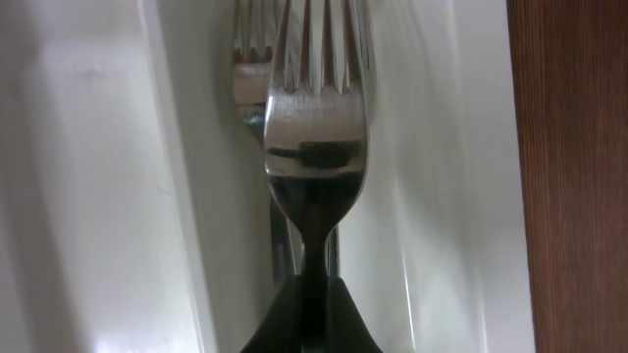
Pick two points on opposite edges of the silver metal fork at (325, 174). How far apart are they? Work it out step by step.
Real size ≈ 2.7 cm
Edge pixels: (267, 174), (364, 174)
Apparent size = 364 − 267 = 97 px
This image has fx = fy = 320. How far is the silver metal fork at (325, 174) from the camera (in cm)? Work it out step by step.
Distance = focal length × real size ÷ apparent size = 320 × 2.7 ÷ 97 = 8.9 cm
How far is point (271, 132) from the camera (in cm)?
8.4
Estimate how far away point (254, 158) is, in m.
0.147
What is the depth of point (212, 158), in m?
0.144
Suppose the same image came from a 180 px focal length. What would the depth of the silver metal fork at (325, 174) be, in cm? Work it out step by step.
Distance = focal length × real size ÷ apparent size = 180 × 2.7 ÷ 97 = 5.0 cm
